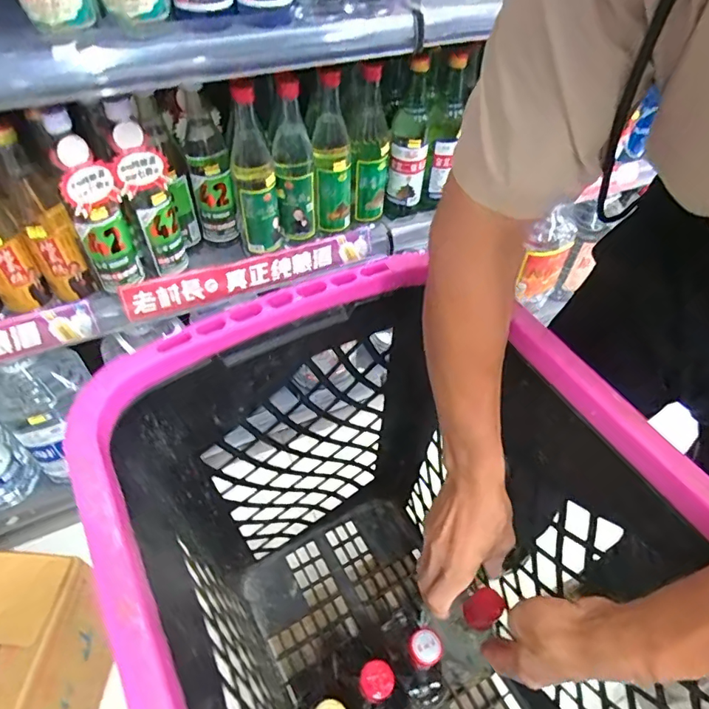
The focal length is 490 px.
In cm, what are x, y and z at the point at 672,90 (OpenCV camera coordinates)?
(16.4, -13.6, 25.4)

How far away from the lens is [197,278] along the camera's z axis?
0.770 meters

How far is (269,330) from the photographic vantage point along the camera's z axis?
0.439m

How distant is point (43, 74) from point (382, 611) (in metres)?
0.761

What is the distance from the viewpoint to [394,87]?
2.572ft

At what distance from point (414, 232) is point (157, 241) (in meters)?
0.441

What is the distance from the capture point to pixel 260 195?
71.7cm

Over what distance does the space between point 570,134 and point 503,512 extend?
305 millimetres

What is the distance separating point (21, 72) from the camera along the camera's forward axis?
0.477m

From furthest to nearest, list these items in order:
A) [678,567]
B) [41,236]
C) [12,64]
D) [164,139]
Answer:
1. [164,139]
2. [41,236]
3. [12,64]
4. [678,567]

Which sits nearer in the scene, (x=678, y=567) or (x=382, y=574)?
(x=678, y=567)

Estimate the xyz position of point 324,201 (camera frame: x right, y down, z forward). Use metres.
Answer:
(-0.048, -0.243, 0.787)

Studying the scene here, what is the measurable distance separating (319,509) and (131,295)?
42.6 cm

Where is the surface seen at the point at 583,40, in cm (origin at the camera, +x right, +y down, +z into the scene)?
(11.0, -15.1, 23.8)

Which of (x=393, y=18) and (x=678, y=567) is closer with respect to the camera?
(x=678, y=567)

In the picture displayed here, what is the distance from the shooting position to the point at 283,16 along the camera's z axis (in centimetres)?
56.6

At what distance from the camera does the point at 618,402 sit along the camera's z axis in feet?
1.242

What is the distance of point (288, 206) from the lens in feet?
2.498

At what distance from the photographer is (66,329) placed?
2.347 feet

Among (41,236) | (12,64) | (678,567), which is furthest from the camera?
(41,236)

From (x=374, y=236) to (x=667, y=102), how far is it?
626mm

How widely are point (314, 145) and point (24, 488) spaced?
2.590 feet

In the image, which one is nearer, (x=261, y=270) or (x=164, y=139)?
(x=164, y=139)
